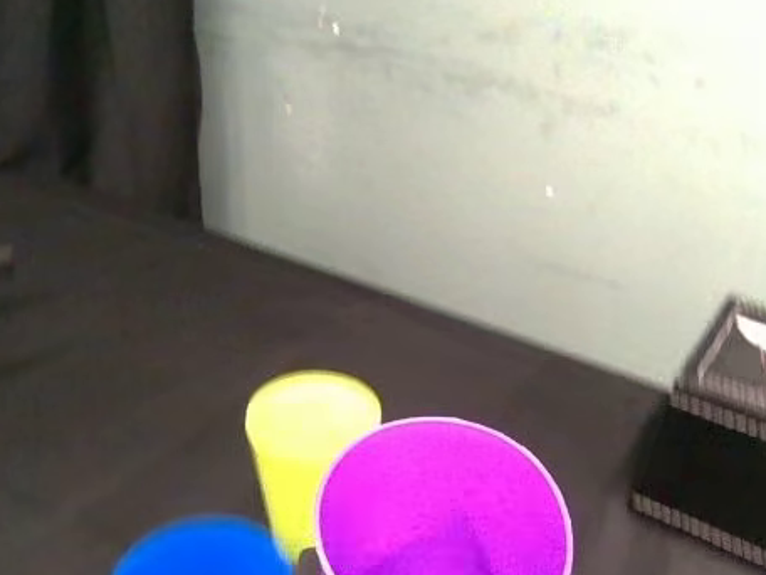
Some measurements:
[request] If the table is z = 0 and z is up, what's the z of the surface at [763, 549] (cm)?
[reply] It's 1.8 cm up.
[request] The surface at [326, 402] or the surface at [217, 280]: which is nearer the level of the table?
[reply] The surface at [217, 280] is lower.
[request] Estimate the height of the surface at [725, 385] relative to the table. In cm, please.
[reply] Its height is 9.5 cm.
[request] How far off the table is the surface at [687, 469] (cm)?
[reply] Its height is 4.7 cm.
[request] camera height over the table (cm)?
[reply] It's 27.6 cm up.
